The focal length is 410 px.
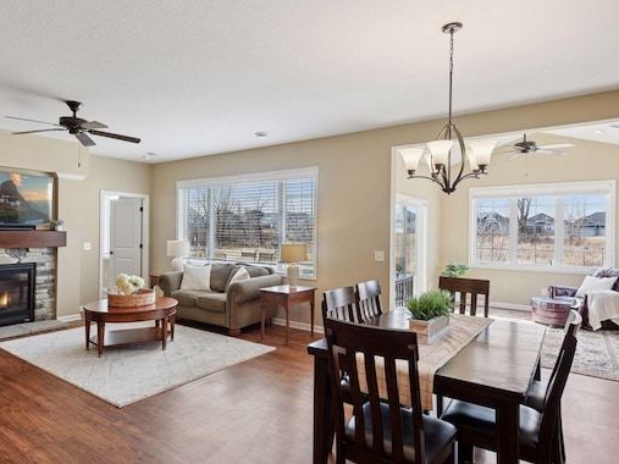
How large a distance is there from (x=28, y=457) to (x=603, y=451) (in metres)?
3.60

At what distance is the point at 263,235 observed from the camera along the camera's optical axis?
21.3ft

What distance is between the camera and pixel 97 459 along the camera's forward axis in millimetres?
2391

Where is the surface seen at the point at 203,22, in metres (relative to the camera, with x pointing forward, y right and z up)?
(2.58, -0.68, 1.32)

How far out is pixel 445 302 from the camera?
8.47ft

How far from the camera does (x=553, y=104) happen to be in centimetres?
418

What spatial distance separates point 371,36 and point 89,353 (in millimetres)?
4124

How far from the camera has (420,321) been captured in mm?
2490

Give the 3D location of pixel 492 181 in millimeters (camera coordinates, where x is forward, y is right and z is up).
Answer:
(8017, 3416, 951)

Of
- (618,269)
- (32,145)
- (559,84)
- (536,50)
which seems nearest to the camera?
(536,50)

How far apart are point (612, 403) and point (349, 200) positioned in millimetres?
3309

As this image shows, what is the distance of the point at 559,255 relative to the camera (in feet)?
24.8

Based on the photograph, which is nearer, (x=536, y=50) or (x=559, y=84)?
(x=536, y=50)

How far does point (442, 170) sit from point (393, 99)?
1.45 metres

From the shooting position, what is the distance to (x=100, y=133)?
3.92 meters

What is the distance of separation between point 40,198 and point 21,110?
5.40ft

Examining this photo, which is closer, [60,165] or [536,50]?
[536,50]

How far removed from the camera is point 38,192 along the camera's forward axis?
18.2ft

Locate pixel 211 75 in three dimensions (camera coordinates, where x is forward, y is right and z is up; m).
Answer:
(3.45, -0.83, 1.33)

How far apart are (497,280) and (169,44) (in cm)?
720

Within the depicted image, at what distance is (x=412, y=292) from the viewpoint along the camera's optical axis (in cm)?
700

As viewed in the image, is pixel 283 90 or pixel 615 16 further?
pixel 283 90

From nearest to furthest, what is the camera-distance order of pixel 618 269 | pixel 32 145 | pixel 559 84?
pixel 559 84, pixel 32 145, pixel 618 269
